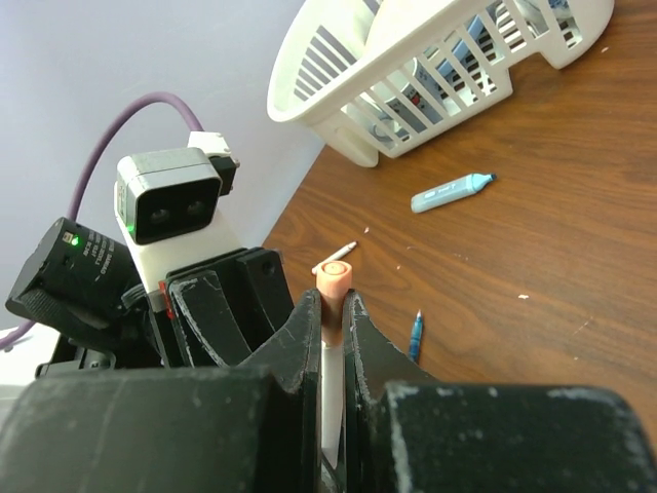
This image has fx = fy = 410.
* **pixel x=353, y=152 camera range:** 21 inches
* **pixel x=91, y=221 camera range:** 24 inches
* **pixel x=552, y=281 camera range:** 14 inches
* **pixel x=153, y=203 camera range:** 7 inches
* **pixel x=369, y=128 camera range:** 20 inches
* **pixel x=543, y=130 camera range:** 16 inches
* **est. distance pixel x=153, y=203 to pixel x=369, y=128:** 14 inches
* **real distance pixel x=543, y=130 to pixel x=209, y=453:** 18 inches
